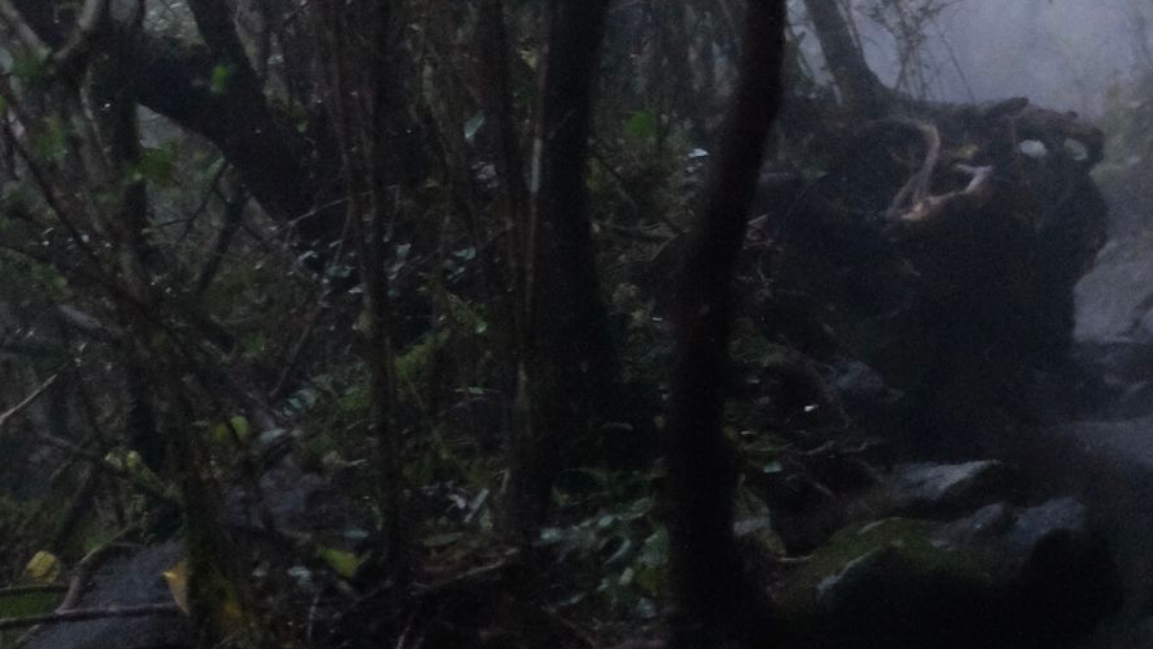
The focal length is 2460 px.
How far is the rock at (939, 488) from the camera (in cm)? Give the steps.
Edges: (879, 492), (1015, 486)
True span ≈ 35.1 cm
Span in the image = √((1015 - 879)² + (492 - 486)²) = 136 px
Distance from the camera = focal length · true span / span in the image = 2460 · 35.1 / 136 = 634.9 cm
